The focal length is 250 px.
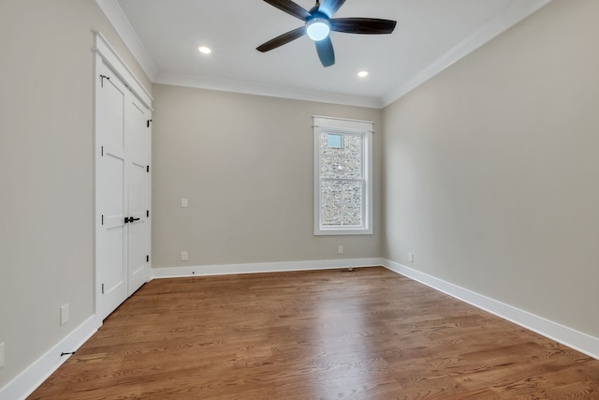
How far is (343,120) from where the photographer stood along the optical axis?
416cm

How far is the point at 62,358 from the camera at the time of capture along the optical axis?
1643 millimetres

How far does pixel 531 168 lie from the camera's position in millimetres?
2160

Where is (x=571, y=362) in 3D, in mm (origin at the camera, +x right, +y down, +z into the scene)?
(1833, 1098, 1681)

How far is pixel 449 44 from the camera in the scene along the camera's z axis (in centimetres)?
278

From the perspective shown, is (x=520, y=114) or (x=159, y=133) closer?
(x=520, y=114)

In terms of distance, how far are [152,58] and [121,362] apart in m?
3.26

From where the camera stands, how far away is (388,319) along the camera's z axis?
2.30 meters

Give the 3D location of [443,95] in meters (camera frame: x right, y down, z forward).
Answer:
(1.77, -1.29, 3.08)

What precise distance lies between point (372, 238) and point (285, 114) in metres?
2.51

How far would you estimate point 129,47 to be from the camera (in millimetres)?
2672

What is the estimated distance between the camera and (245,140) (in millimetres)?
3789

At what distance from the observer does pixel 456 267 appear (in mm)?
2891

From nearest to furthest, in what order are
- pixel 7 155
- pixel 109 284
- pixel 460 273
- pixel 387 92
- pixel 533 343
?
pixel 7 155 → pixel 533 343 → pixel 109 284 → pixel 460 273 → pixel 387 92

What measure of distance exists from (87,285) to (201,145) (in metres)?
2.22

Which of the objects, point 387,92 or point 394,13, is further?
point 387,92

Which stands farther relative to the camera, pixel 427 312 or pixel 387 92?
pixel 387 92

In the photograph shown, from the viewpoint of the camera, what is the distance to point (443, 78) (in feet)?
10.1

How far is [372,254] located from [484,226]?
6.44ft

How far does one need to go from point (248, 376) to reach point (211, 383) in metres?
0.22

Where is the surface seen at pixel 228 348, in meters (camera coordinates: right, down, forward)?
(-0.52, 1.08, 1.83)

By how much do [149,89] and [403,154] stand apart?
3.71m

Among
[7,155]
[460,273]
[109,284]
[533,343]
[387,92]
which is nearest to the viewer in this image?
[7,155]
